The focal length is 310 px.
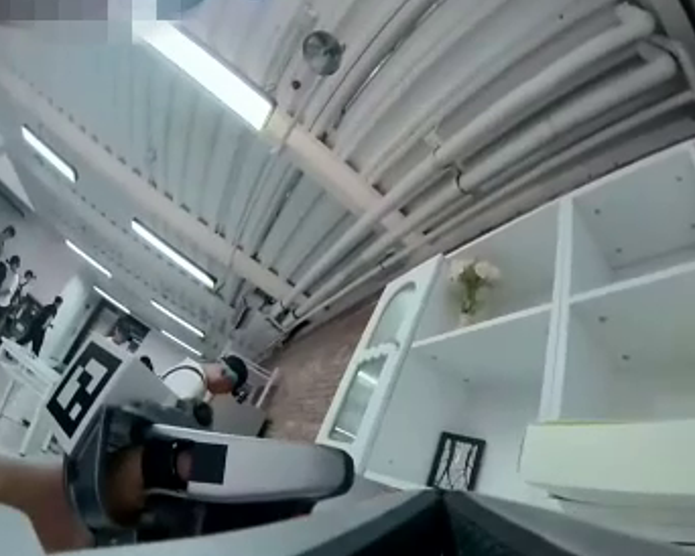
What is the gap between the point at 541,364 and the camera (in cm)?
55.2

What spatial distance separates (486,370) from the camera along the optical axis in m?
0.674

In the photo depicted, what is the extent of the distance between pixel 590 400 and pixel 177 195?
14.283 ft

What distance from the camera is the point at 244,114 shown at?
1760mm

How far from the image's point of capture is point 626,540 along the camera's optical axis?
0.122 feet

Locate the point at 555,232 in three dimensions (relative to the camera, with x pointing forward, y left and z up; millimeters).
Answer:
(659, -507, 135)

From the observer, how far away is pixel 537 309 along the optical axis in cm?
45.7

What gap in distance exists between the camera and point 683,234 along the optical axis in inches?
17.07

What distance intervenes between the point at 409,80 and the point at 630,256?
1.488 m

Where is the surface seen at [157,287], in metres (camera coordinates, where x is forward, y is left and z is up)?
(5.947, 3.692, -0.070)

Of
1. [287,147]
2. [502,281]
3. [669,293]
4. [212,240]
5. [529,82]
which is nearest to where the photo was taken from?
[669,293]

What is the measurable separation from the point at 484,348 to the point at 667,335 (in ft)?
1.212

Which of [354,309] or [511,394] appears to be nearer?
[511,394]

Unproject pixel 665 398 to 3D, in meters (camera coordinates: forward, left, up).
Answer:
(0.323, -0.547, -0.196)

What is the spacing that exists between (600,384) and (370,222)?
166.9 cm

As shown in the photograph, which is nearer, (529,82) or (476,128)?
(529,82)

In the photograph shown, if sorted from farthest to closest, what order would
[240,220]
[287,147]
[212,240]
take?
[212,240] > [240,220] > [287,147]

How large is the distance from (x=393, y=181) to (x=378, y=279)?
0.720 meters

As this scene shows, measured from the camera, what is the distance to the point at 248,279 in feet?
13.314

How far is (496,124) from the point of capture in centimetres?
112.6

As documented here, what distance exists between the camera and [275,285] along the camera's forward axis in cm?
411.8

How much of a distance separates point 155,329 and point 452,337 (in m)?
6.562
